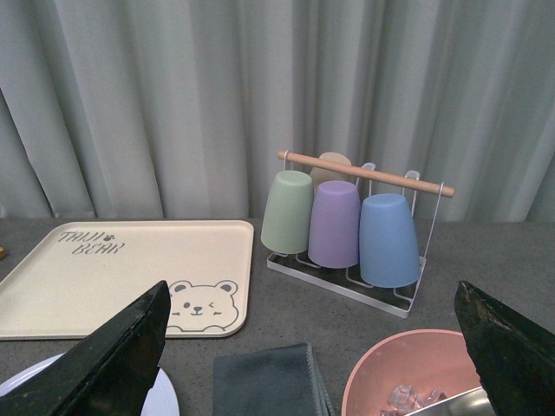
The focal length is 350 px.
Operator: If you stood where the camera is, facing the same way, which way, left or right, would you turn your head to look straight at the plate seen at (160, 403)?
Robot: left
Operator: Dragging the pink bowl seen at (428, 360) to the left in the image: toward the centre or away from the centre?
Robot: toward the centre
